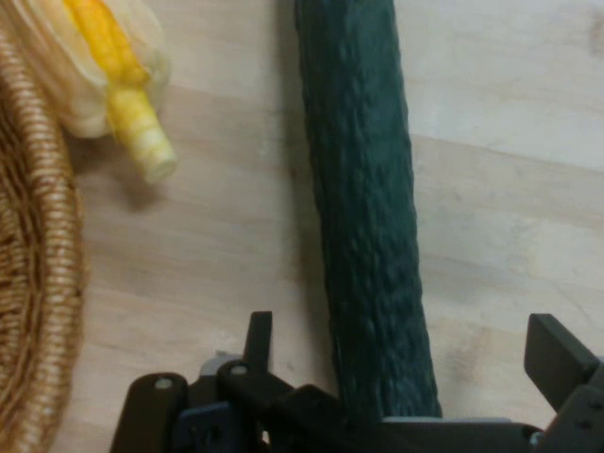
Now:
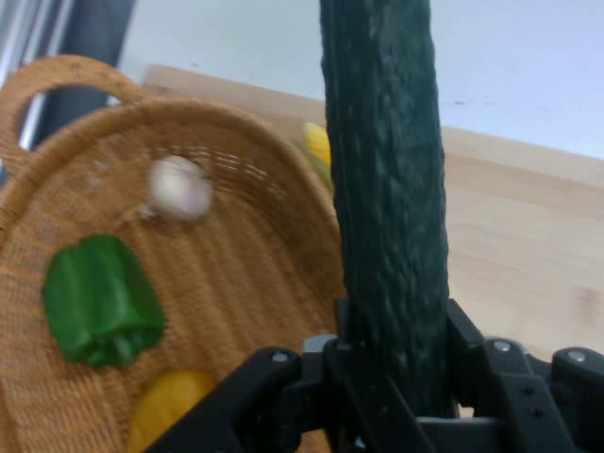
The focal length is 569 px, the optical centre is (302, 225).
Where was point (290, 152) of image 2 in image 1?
out of view
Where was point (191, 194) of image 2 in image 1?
out of view
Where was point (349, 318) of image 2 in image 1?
moved
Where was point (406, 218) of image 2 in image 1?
moved
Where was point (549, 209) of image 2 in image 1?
out of view
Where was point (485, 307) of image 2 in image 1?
[209, 75]
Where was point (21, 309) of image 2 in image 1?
out of view
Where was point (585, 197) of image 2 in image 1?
out of view
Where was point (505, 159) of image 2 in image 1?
out of view
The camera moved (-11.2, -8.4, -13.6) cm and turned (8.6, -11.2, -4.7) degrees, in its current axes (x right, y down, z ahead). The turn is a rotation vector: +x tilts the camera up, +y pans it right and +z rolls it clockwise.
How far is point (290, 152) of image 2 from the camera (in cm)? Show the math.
Same point in image 1: out of view, so can't triangulate
Estimated depth ~ 38.4 cm
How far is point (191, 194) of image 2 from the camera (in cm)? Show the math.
Same point in image 1: out of view, so can't triangulate
Estimated depth ~ 41.7 cm
